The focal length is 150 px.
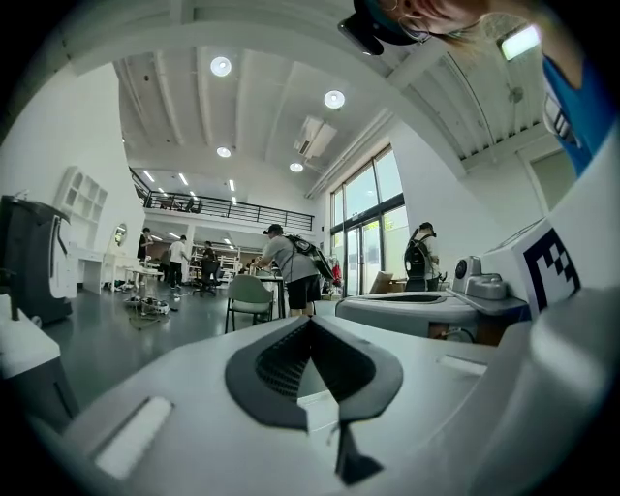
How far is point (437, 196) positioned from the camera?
2.096 meters

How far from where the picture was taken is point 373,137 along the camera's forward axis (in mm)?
3684

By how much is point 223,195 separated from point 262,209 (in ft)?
9.658

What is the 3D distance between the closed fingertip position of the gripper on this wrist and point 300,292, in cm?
165.0

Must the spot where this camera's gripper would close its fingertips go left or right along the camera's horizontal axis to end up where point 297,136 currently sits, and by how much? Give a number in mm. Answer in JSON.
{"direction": "left", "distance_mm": 424}

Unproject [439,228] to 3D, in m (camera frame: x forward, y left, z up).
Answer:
(2.059, -2.301, 0.259)

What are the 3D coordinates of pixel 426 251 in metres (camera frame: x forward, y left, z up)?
(1.413, -1.360, -0.099)

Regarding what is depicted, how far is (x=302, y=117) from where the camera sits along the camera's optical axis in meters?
4.173

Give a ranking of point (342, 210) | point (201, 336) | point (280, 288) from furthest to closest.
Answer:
point (342, 210) → point (280, 288) → point (201, 336)

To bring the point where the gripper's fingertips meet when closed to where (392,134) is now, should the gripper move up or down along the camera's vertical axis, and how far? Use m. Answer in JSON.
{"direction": "up", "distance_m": 2.939}

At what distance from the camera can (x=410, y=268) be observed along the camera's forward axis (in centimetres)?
157.5

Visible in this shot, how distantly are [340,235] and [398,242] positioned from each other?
2.450 m

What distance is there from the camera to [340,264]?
5166 mm

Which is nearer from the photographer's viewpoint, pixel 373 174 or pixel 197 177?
pixel 373 174

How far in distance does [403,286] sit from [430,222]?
128.5 cm

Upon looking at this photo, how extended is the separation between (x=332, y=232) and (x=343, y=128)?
13.149 feet

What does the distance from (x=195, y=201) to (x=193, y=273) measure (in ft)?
10.433

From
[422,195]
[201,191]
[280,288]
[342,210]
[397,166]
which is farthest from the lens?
[201,191]

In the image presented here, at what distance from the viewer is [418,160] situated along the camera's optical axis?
243.1 cm

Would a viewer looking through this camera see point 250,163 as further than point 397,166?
Yes

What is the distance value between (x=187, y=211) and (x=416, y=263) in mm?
7587

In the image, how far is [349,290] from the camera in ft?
15.169

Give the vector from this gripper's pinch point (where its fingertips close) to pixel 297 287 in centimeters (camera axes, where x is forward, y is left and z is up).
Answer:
(156.7, 13.4, -47.2)

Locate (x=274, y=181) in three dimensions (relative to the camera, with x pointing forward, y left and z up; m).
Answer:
(6.730, 1.653, 2.994)

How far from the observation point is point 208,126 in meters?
4.201

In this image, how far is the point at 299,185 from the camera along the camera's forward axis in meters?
7.222

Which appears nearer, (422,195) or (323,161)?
(422,195)
